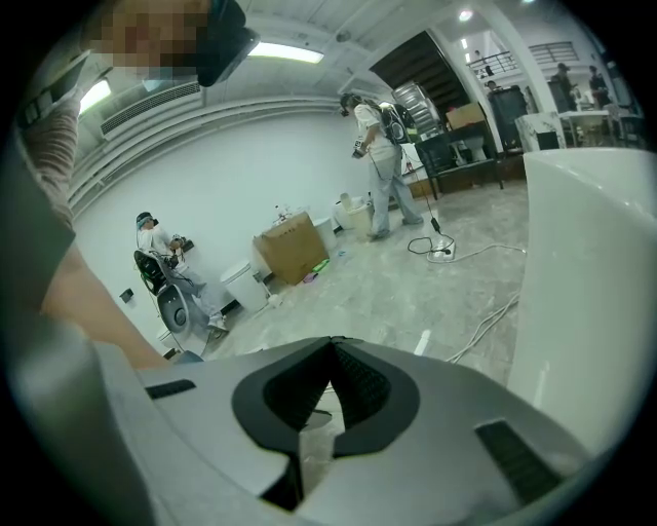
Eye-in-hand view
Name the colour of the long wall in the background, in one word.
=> White
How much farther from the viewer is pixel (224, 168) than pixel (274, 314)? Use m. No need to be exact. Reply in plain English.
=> Behind pixel (274, 314), at a greater camera distance, sits pixel (224, 168), by 0.5 meters.
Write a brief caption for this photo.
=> Gripper's view of people working indoors
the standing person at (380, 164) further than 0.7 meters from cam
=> yes
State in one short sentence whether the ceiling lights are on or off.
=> The ceiling lights are on.
